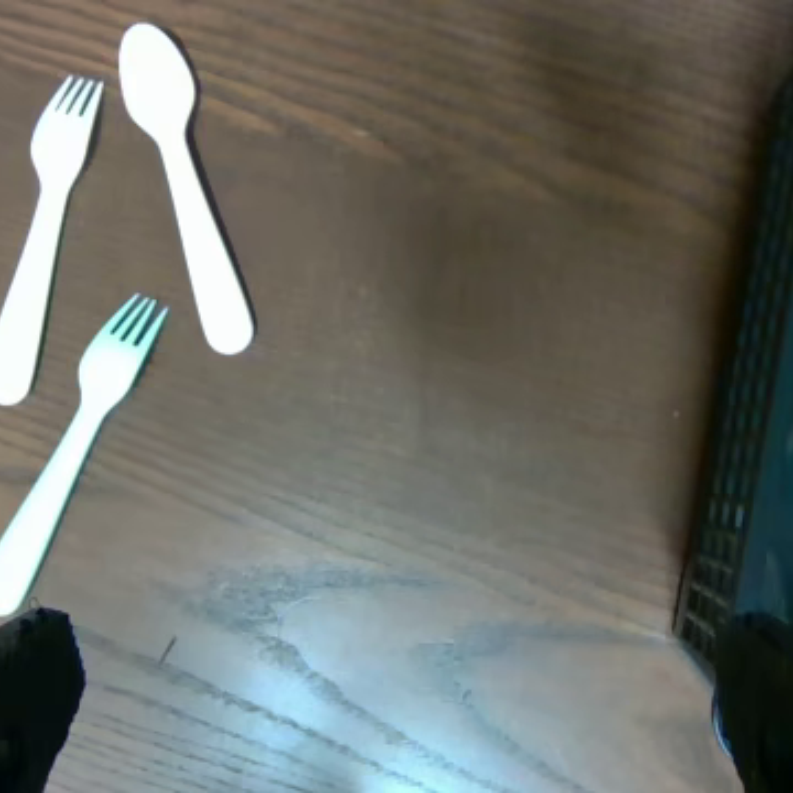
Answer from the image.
**Question:** The spoon: still ahead of the fingertips after they advance 21 inches in the direction they face? (yes/no)
**Answer:** No.

**Question:** Point the gripper at the spoon: going by the camera picture, up or down? Tell me briefly.
**Answer:** It has to go up to point at the spoon.

**Question:** Left of the end effector or right of it, where's the spoon? Tell me briefly.
**Answer:** Looks like left.

